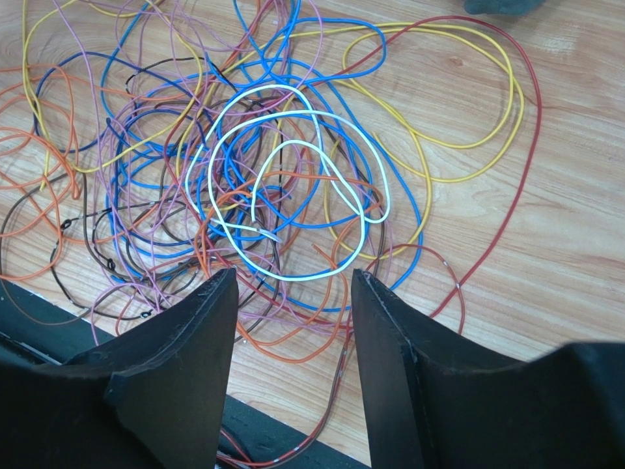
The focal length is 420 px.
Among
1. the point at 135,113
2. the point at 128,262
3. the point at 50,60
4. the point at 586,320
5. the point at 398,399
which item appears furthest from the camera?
the point at 50,60

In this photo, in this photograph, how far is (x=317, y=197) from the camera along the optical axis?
10.93 inches

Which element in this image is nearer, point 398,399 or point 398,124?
point 398,399

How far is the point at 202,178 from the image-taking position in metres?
0.274

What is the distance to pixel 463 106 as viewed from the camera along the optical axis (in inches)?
11.07

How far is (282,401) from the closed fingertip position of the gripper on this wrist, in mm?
136

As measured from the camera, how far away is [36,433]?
41 mm

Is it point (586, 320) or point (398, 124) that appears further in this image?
point (398, 124)

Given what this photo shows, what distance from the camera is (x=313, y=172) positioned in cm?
27.8

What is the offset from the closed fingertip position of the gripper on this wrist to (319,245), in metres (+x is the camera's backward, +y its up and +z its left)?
(-0.121, 0.010, -0.011)

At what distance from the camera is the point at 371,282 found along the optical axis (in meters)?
0.127

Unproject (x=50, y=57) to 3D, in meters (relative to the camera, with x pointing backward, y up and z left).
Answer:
(-0.323, 0.142, 0.210)

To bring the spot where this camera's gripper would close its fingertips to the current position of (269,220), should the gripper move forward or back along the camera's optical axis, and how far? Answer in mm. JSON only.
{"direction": "forward", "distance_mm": 116}

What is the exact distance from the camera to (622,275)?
251 mm

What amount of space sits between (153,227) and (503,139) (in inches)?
9.31

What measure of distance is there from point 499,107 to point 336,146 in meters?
0.109

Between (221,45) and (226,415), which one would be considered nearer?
(226,415)

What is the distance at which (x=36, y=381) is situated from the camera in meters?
0.041

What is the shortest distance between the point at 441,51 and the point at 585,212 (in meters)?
0.140

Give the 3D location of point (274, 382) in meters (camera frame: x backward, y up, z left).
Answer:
(-0.257, -0.091, 0.024)

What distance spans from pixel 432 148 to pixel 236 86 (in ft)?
0.461

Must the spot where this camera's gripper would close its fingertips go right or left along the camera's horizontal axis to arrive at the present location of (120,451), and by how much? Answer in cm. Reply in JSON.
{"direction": "left", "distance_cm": 2.0}

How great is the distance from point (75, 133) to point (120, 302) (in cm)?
12.7

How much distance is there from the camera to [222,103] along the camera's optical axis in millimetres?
295

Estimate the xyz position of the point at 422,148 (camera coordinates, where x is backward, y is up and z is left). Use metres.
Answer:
(-0.278, 0.057, -0.072)

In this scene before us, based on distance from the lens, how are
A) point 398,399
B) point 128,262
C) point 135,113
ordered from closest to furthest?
point 398,399 → point 128,262 → point 135,113

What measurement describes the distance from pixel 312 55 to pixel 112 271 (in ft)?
0.669
